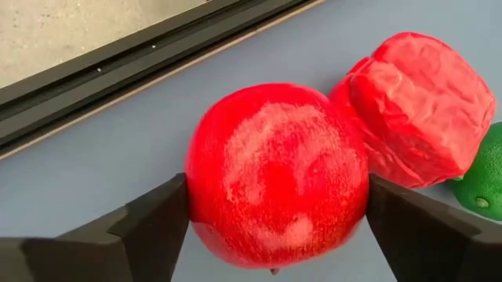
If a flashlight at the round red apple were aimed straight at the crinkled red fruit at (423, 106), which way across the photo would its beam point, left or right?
Right.
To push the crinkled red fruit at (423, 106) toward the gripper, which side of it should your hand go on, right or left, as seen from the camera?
Right.
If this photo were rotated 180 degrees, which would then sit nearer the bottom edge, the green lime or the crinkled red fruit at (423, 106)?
The crinkled red fruit.
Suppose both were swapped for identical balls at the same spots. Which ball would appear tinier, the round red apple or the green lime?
The green lime.
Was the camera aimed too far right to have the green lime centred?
No.
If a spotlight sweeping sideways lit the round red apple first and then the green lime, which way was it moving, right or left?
Right.
